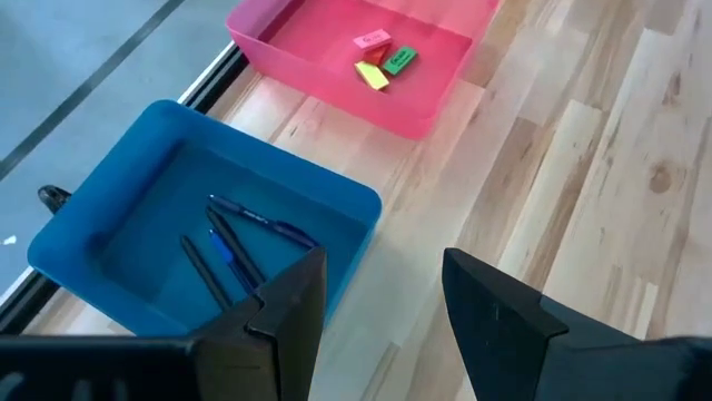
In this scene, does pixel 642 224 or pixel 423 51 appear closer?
pixel 642 224

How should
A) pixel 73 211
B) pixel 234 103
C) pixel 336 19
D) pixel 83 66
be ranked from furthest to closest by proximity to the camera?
pixel 83 66 > pixel 336 19 > pixel 234 103 > pixel 73 211

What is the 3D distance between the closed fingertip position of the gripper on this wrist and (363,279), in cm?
23.8

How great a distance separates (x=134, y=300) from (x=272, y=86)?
0.275 metres

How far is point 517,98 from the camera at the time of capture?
0.411 meters

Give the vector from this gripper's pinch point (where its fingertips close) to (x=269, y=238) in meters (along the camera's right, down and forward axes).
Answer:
(-0.099, 0.016, 0.252)

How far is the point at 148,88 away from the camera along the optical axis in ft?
5.279

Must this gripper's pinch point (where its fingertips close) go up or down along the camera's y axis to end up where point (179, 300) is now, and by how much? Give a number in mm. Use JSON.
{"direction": "down", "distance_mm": 73}

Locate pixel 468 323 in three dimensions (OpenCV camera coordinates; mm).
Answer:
(27, 29, 88)

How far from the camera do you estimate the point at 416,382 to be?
0.304m

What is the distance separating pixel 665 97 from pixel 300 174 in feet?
1.358

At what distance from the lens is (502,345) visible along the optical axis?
73 mm

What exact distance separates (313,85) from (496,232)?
25.2cm

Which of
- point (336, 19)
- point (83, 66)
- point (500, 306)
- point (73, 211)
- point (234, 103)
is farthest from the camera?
point (83, 66)

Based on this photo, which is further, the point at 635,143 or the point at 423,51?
the point at 423,51

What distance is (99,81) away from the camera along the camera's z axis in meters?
1.639

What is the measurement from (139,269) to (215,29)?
5.607 feet

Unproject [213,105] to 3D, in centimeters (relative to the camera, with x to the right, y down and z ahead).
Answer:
(-17.4, -11.8, 42.9)

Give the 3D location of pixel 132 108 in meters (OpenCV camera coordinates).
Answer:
(-0.992, -0.419, 1.572)

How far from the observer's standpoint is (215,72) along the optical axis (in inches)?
17.07

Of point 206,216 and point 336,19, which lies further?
point 336,19

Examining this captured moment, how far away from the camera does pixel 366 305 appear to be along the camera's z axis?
0.332m

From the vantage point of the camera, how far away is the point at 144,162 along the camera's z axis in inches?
14.59

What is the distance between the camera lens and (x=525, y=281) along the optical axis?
1.088 ft

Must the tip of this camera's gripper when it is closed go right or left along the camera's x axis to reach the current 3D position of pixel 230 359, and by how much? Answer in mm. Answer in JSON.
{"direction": "left", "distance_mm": 25}

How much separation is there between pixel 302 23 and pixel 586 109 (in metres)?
0.362

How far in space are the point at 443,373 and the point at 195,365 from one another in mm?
312
